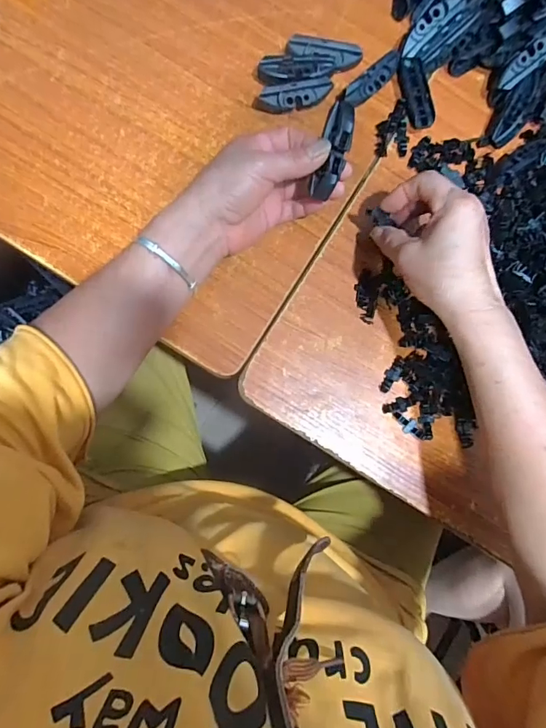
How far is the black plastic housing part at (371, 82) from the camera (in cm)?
42.3
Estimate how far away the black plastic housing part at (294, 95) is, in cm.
41.5
